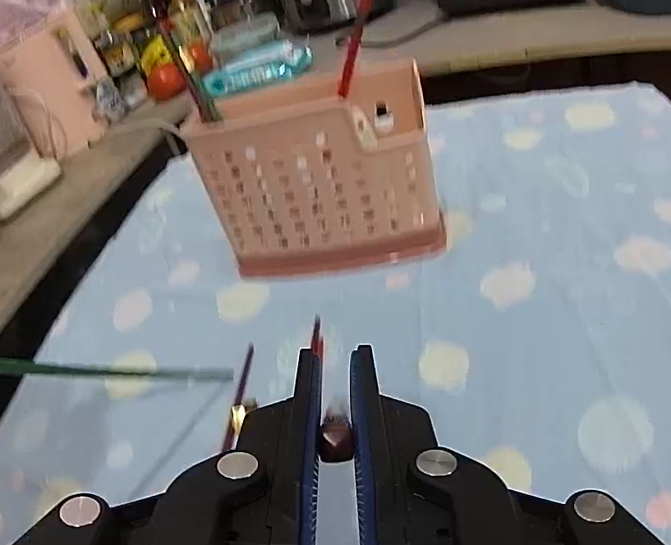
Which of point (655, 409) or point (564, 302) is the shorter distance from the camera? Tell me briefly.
The nearer one is point (655, 409).
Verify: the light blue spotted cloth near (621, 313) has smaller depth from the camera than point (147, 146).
yep
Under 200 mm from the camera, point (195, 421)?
nope
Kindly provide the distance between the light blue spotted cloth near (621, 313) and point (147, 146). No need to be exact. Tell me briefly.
Approximately 674 mm.
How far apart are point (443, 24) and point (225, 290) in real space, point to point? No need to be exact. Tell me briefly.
Straight line: 663 mm.
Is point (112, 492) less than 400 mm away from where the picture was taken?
yep
